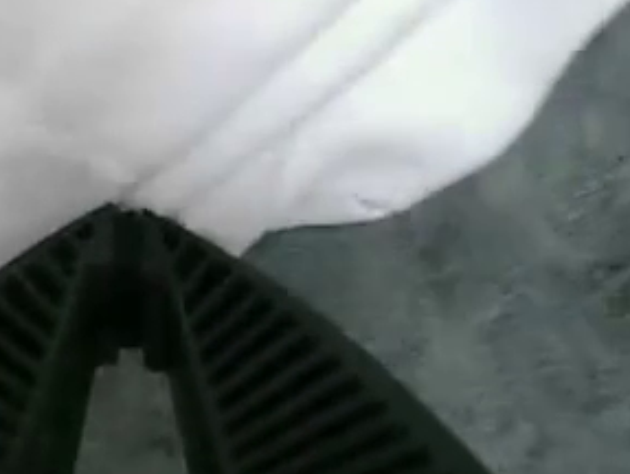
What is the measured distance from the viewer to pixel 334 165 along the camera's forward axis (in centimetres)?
12.6

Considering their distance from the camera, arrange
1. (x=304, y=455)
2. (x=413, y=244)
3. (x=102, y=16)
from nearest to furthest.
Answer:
(x=304, y=455), (x=102, y=16), (x=413, y=244)

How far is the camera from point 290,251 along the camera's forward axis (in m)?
0.136

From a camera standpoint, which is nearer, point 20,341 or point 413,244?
point 20,341

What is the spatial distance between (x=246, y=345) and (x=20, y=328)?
0.080 ft

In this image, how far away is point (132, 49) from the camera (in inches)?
4.60

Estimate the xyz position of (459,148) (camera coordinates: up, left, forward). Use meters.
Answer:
(0.011, -0.018, 0.125)

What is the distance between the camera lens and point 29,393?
3.85 inches

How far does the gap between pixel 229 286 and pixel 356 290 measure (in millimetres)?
32

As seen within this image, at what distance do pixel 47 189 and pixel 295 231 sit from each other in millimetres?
33

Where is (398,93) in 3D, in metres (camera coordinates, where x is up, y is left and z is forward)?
(0.017, -0.010, 0.121)

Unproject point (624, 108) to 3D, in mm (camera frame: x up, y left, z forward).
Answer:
(16, -39, 130)

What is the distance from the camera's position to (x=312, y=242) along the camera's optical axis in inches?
5.36

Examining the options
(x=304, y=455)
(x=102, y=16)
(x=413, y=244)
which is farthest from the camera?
(x=413, y=244)

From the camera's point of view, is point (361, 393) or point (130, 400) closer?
point (361, 393)

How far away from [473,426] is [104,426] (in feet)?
0.178

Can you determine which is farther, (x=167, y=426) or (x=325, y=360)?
(x=167, y=426)

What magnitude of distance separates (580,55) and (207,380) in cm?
6.1

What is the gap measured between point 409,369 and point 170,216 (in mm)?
43

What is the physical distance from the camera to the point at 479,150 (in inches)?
4.97

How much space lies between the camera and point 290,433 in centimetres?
9.6

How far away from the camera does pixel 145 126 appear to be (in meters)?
0.122

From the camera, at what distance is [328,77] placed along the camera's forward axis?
11.9 centimetres
